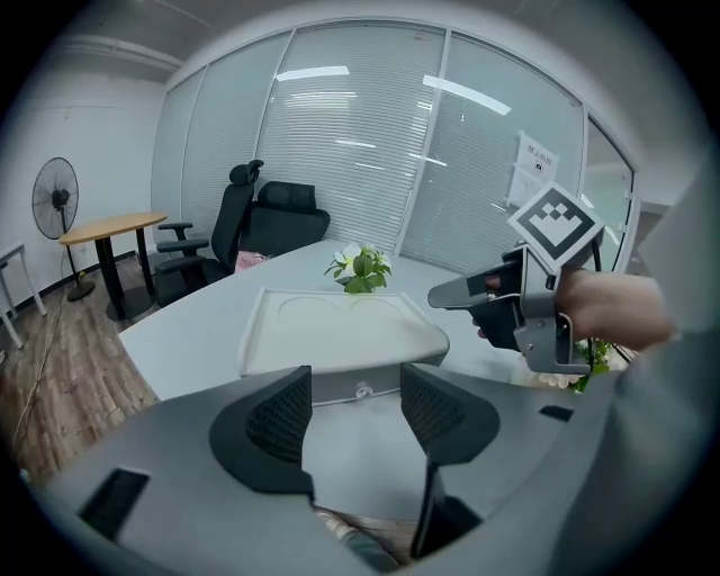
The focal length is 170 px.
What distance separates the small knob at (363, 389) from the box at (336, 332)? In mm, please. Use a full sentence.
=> The Euclidean distance from the small knob at (363, 389) to the box at (336, 332) measures 73 millimeters.
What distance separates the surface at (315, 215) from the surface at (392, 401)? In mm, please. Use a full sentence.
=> The Euclidean distance from the surface at (315, 215) to the surface at (392, 401) measures 935 millimeters.
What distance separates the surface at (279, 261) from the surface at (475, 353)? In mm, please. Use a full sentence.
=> The Euclidean distance from the surface at (279, 261) to the surface at (475, 353) measures 596 millimeters.
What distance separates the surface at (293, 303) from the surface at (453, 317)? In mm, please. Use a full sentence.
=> The Euclidean distance from the surface at (293, 303) to the surface at (453, 317) measures 421 millimeters.
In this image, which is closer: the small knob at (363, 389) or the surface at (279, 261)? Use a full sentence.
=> Of the small knob at (363, 389) and the surface at (279, 261), the lower depth value goes to the small knob at (363, 389).
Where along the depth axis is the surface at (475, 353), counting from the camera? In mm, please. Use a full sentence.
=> Seen from the camera, the surface at (475, 353) lies at a depth of 309 millimeters.
